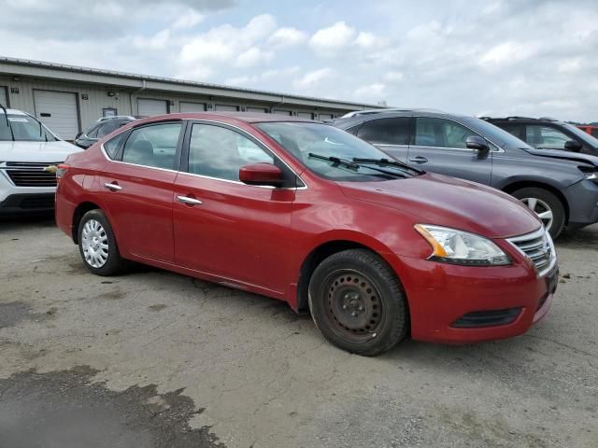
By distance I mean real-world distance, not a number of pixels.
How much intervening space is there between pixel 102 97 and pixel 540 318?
21008mm

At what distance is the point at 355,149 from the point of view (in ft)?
14.0

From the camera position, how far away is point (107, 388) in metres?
2.85

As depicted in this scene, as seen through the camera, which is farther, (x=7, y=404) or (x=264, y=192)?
(x=264, y=192)

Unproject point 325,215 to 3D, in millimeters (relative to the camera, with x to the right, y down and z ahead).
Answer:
(173, -58, 3283)

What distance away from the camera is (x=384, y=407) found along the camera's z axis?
2686 millimetres

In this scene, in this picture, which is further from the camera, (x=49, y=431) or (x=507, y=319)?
(x=507, y=319)

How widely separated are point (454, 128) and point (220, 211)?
4.29 meters

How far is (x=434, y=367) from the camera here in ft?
10.3

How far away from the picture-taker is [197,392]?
2.81 m

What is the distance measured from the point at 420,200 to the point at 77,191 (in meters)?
3.47

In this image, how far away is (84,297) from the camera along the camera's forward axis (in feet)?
14.3

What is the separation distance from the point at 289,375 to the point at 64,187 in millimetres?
3446

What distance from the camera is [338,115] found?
1415 inches

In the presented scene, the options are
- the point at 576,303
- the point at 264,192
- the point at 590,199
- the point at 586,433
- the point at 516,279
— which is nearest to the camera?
the point at 586,433

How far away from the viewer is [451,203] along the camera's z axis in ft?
10.5

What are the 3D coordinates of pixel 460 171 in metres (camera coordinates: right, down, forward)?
(2.12, -0.70, 6.64)

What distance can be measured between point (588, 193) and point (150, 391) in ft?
18.3

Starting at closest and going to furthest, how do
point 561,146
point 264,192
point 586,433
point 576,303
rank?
point 586,433, point 264,192, point 576,303, point 561,146

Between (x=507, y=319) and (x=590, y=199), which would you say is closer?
(x=507, y=319)

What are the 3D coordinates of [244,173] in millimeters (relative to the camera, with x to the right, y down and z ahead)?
(-367, -342, 3391)

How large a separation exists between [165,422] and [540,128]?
8437mm

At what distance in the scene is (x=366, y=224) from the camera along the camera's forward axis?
10.2ft
